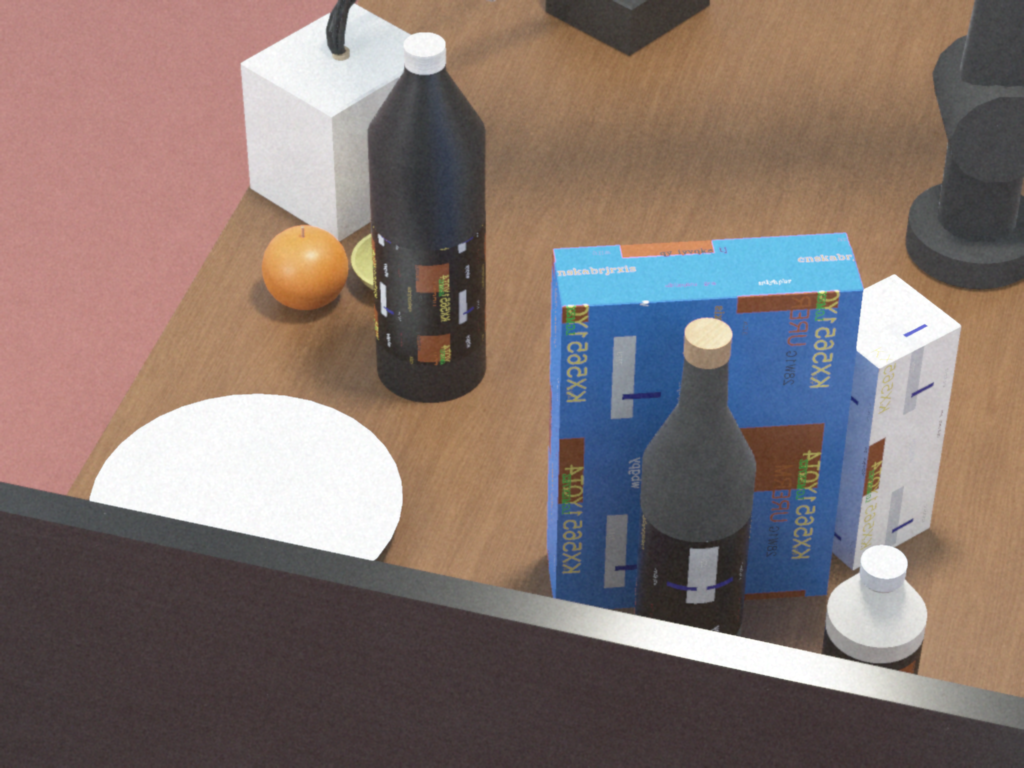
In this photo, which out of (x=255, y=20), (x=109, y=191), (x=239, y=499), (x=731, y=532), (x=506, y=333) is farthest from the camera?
(x=255, y=20)

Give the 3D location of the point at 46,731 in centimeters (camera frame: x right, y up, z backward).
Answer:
(-25.9, -19.4, -145.7)

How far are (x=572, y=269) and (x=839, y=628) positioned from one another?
29.8 centimetres

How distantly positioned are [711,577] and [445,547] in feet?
0.85

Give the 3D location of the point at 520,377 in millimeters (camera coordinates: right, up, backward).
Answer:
(7, 5, -2089)

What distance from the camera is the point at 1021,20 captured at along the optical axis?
6.621 feet

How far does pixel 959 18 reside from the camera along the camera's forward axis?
247.0 cm

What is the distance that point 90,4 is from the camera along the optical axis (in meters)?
3.57

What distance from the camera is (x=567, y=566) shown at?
1867 millimetres

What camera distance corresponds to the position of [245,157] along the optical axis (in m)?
3.32

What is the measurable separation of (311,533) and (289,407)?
0.13 metres

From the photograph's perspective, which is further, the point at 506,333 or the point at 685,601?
the point at 506,333

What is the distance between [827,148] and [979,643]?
0.59 meters

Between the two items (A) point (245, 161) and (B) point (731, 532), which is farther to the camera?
(A) point (245, 161)

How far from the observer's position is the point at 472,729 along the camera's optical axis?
1352 mm

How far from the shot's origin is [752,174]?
2289mm

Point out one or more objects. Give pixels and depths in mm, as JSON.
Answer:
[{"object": "box", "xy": [638, 388], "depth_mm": 1758}]

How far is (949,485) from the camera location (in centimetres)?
199.9
